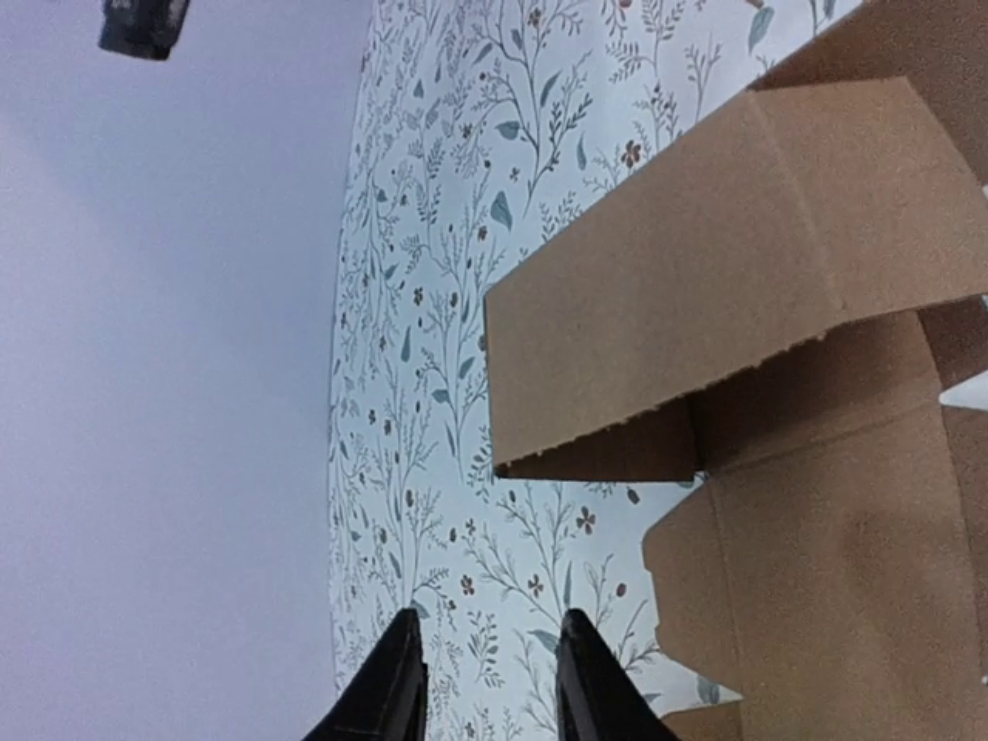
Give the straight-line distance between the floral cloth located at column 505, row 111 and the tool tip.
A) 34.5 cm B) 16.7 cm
A
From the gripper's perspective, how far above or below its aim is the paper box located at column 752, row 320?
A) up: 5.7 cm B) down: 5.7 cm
A
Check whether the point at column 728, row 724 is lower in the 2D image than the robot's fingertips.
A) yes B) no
A
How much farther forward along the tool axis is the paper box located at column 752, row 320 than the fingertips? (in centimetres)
2.0 cm
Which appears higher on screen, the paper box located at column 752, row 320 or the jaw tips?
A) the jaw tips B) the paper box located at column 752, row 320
B
